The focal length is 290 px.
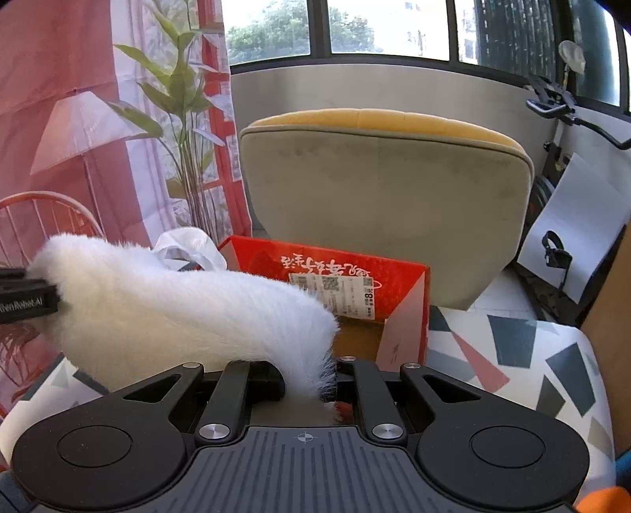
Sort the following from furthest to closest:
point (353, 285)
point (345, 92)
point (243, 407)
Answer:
point (345, 92) → point (353, 285) → point (243, 407)

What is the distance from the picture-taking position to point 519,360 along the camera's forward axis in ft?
1.19

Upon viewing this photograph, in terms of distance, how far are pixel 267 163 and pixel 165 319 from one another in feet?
1.06

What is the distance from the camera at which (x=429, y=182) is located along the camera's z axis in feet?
1.03

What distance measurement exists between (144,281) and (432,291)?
466 millimetres

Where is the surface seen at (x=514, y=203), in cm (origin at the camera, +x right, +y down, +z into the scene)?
(27.8, -9.4, 30.3)

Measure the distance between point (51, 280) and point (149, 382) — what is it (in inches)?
4.92

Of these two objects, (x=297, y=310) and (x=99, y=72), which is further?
(x=99, y=72)

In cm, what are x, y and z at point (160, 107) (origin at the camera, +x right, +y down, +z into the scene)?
(-33.1, -39.4, 54.7)

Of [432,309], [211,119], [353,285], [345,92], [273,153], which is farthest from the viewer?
[345,92]

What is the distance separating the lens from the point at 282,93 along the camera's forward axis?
1378mm

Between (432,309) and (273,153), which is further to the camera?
(432,309)

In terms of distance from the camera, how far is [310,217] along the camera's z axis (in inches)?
17.02

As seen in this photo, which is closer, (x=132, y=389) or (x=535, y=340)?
(x=132, y=389)

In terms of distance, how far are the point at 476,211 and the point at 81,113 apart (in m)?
0.68

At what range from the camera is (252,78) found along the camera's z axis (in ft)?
4.44

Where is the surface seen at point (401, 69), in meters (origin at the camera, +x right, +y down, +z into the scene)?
(0.501, -1.044, 1.158)

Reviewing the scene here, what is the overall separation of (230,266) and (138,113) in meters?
0.42

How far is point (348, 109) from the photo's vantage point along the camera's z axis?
0.30m

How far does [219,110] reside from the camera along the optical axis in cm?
72.9

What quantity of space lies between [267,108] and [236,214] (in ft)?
2.99

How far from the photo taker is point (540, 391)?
1.008 ft

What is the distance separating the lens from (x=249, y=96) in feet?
4.66
